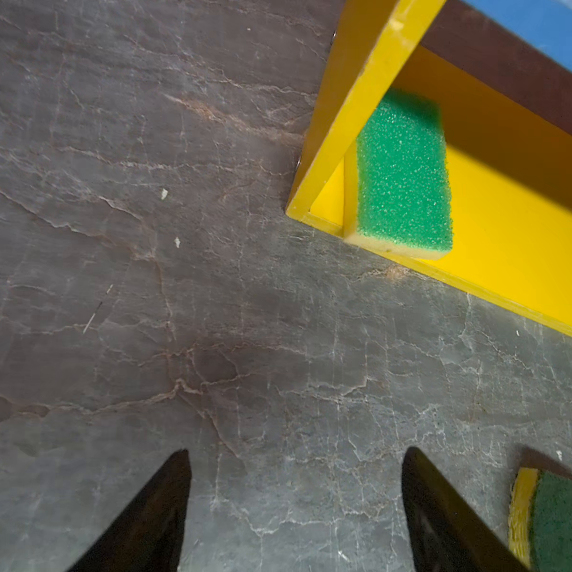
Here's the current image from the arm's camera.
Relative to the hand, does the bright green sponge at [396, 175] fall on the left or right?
Right, as far as I can tell.
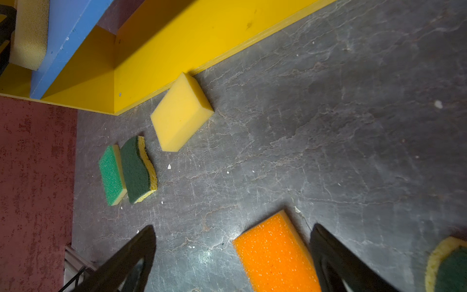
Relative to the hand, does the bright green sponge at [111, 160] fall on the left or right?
Left, as far as I can tell.
